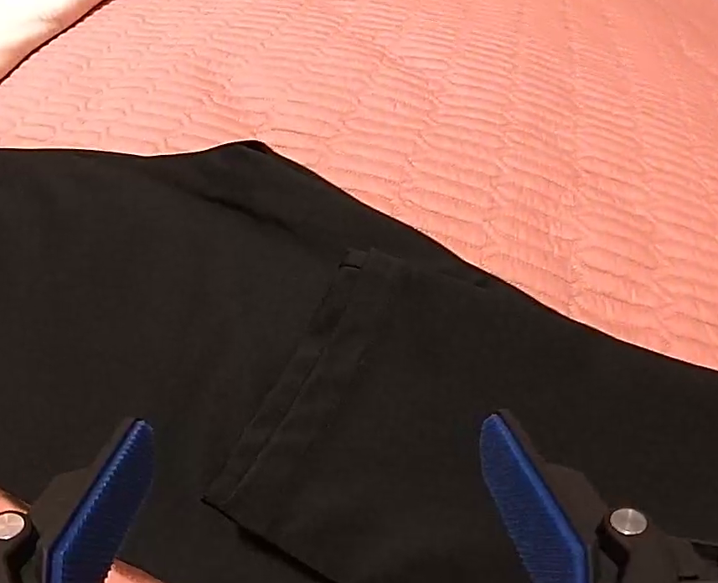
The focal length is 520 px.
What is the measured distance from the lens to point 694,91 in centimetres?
47.7

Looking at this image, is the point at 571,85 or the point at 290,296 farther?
the point at 571,85

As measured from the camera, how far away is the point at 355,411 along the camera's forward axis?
247 millimetres

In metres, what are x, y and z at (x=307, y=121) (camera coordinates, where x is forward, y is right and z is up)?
(0.395, -0.039, 0.136)

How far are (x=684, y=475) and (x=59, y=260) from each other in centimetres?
39.5

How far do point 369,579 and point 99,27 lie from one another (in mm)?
649

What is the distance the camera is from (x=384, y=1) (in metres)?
0.554

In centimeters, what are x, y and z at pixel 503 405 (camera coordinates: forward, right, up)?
(25.0, 7.4, -5.8)

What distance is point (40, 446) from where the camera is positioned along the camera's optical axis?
0.732 feet

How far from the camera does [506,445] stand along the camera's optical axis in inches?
4.26

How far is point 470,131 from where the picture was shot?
1.290 feet

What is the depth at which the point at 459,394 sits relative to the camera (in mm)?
254

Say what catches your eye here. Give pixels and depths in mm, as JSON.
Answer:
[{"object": "bed", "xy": [527, 112], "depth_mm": 414}]

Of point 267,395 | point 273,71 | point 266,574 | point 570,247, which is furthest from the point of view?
point 273,71

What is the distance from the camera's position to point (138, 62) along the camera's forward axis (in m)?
0.462

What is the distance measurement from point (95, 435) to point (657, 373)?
308 mm

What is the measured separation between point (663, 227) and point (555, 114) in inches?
5.68

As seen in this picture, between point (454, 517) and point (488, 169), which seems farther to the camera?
point (488, 169)
